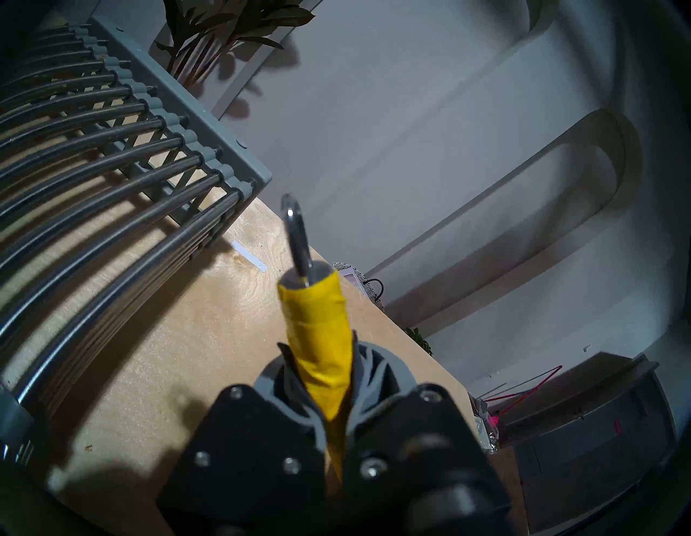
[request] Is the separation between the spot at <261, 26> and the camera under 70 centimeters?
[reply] no
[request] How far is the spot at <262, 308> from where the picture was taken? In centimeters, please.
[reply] 24
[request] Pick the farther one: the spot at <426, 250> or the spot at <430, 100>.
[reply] spot at <426, 250>
